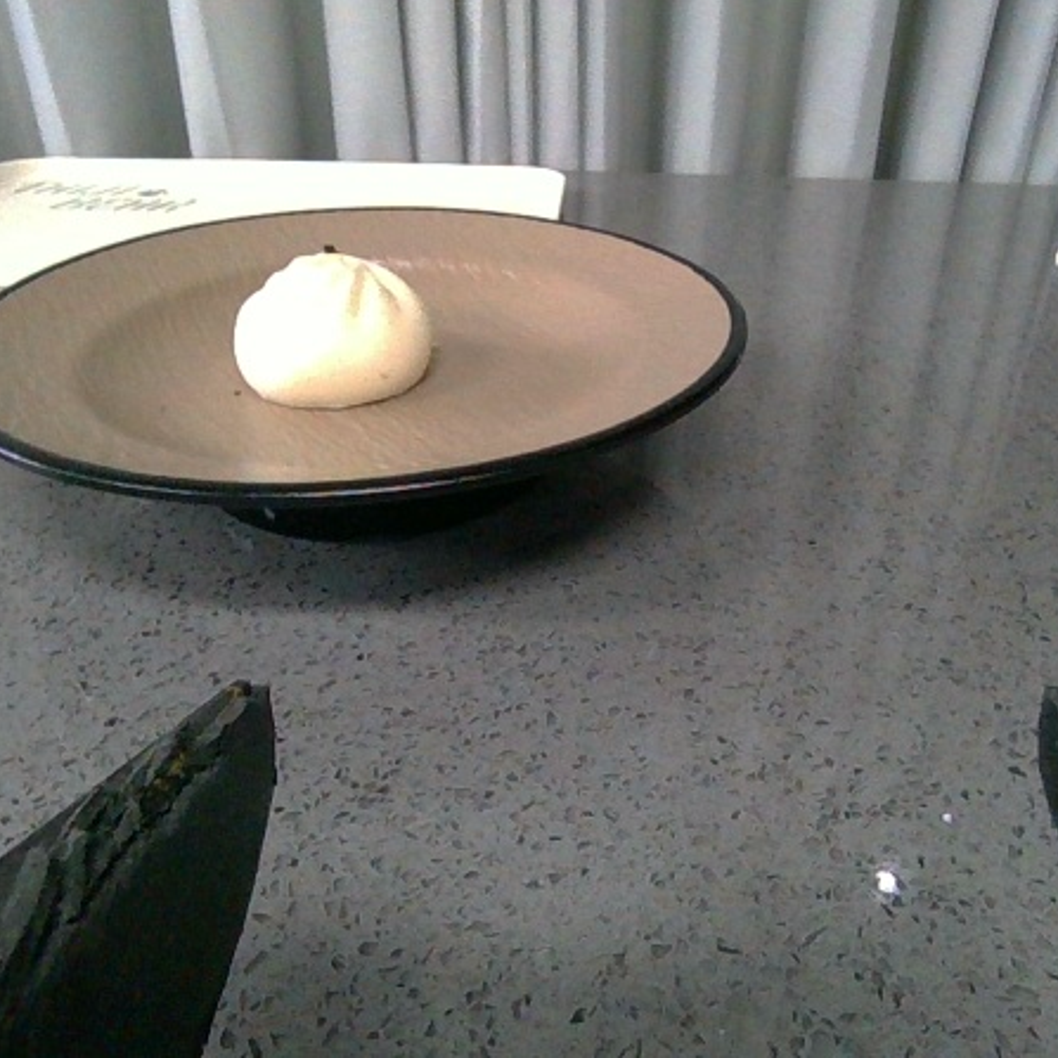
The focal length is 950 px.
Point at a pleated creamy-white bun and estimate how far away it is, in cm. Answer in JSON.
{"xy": [334, 334], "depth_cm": 26.5}
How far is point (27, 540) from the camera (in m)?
0.260
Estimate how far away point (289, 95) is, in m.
0.707
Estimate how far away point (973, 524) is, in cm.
27.3
